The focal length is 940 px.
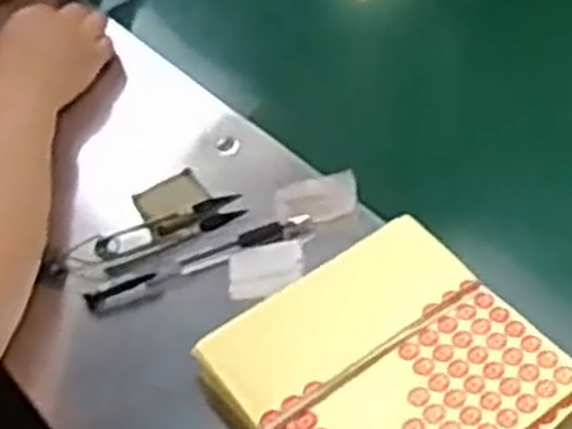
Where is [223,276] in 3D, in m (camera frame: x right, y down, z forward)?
(-0.039, 0.042, 0.660)

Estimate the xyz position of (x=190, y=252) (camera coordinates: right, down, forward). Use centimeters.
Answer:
(-6.2, 2.6, 67.3)

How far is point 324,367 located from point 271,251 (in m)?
0.11

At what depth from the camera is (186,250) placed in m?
0.67

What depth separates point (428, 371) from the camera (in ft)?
1.75

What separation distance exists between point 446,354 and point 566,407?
74 mm

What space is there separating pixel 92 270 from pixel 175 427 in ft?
0.50

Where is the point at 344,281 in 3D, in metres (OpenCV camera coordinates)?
(0.038, 0.042, 0.599)

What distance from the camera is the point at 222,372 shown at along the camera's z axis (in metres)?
0.57

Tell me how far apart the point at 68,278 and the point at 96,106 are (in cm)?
20.7

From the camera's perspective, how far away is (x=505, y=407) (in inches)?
19.86

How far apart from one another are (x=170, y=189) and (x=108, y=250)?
7.3 cm

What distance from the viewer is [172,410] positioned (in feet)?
1.95

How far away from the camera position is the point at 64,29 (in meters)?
0.82

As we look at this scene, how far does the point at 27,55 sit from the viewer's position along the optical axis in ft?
2.61

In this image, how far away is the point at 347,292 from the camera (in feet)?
1.96

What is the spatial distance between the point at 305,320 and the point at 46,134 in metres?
0.30

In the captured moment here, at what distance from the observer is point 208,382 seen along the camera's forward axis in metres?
0.57
